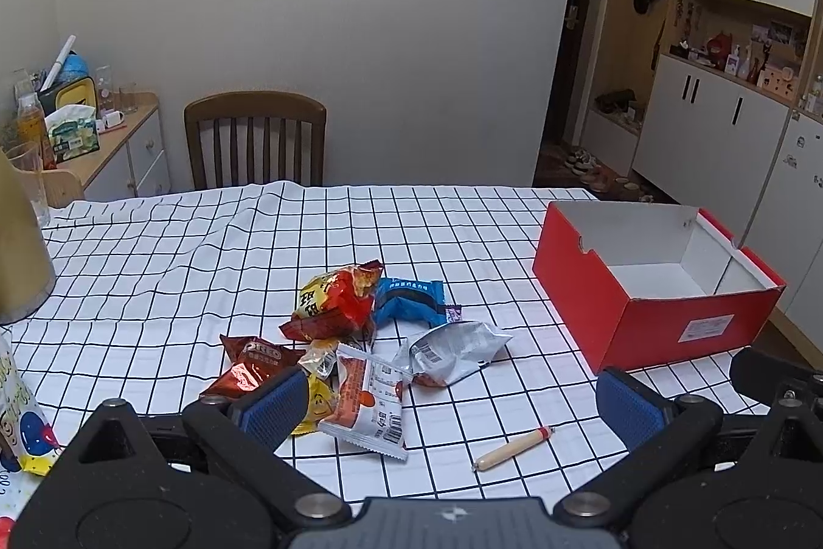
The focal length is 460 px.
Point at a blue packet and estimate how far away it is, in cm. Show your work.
Location: (407, 298)
Opposite edges: (410, 322), (411, 280)
Size in the image = √((411 − 410)² + (322 − 280)²) = 42 px
Real size ≈ 4.5 cm
Depth = focal length × real size ÷ size in the image = 460 × 4.5 ÷ 42 = 49.3 cm
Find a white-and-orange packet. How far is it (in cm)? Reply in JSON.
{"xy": [367, 398], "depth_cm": 35.8}
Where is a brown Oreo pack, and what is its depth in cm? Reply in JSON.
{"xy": [249, 365], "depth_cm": 35.7}
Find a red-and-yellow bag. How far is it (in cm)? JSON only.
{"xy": [334, 304], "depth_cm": 41.1}
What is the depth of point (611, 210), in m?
0.588
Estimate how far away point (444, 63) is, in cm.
128.7
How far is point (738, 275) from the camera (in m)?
0.545
